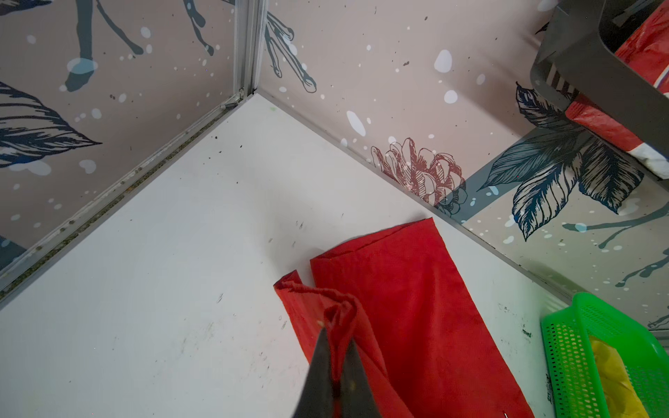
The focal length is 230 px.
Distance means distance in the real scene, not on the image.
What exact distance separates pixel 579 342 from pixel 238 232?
26.08 inches

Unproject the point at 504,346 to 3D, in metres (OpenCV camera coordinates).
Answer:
(0.349, 0.272, 0.479)

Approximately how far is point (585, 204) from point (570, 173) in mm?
85

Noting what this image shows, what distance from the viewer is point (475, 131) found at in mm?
465

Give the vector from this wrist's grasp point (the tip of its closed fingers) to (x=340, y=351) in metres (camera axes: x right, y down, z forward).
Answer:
(0.003, -0.005, -0.016)

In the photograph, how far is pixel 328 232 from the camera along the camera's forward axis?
0.45 metres

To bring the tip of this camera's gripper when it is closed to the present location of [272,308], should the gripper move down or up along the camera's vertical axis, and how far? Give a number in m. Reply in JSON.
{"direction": "down", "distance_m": 0.096}

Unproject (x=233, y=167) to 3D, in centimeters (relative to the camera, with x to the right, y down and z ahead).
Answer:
(-18.4, -6.3, 43.4)

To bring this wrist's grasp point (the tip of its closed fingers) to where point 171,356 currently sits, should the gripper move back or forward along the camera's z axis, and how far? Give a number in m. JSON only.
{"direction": "forward", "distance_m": 0.194}

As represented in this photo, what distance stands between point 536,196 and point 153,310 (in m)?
0.72

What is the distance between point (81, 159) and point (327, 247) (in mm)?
376

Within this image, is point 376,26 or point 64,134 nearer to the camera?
point 64,134

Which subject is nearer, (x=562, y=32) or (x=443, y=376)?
(x=562, y=32)

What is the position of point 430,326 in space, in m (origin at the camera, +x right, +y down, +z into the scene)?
(0.176, 0.209, 0.426)

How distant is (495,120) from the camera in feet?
1.44

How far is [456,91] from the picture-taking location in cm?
43.0

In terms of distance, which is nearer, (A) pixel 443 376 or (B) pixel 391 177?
(A) pixel 443 376

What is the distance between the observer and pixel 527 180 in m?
0.49

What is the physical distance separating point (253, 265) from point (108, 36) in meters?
0.32

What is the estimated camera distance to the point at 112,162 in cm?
36.7

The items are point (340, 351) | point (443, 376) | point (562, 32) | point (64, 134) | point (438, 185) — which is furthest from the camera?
point (438, 185)

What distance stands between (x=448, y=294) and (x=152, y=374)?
0.49 m

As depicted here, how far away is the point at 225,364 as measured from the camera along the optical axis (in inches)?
11.96

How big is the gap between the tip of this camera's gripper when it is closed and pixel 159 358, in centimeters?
30.8

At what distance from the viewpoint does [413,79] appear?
44.2 centimetres

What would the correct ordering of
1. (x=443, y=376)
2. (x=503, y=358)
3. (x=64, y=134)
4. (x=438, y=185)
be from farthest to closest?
(x=438, y=185)
(x=503, y=358)
(x=443, y=376)
(x=64, y=134)

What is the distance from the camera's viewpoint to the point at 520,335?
1.660 feet
